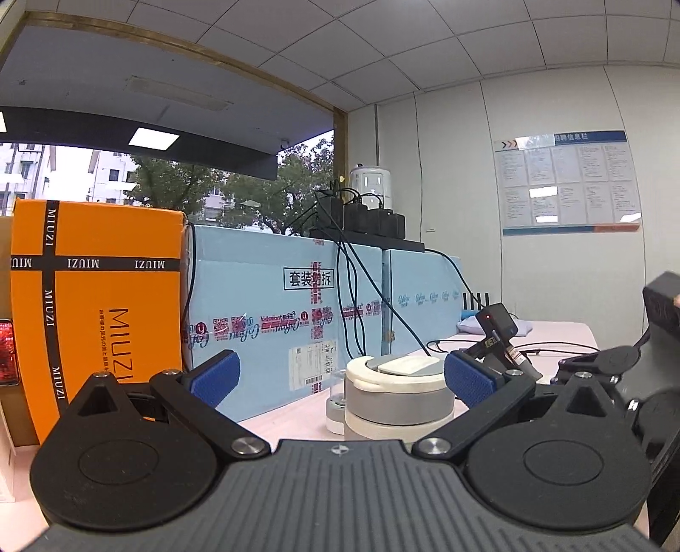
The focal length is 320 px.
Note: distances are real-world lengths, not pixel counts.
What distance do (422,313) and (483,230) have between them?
5.920 feet

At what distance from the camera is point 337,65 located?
2306 mm

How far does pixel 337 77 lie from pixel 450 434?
10.136 feet

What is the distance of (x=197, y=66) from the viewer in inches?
83.76

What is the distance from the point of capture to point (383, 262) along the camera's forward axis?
0.798m

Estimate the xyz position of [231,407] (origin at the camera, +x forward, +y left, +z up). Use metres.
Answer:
(0.422, 0.160, -0.190)

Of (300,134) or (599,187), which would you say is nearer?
(599,187)

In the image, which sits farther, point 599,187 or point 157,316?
point 599,187

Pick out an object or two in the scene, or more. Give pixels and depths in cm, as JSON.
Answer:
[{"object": "orange box", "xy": [98, 297], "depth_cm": 26.2}, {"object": "light blue box", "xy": [276, 306], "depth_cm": 50.3}]

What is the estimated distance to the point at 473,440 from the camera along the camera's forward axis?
6.2 cm

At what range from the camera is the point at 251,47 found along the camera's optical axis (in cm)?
197.8

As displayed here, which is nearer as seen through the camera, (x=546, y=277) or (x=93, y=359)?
(x=93, y=359)

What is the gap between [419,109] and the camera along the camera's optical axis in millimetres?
2709

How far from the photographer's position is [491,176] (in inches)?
91.74

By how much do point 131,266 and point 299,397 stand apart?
0.365 meters

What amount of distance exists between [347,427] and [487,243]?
8.187 feet

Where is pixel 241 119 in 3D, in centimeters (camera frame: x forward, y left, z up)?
(325.6, 115.0, 184.1)

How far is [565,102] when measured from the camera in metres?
1.819
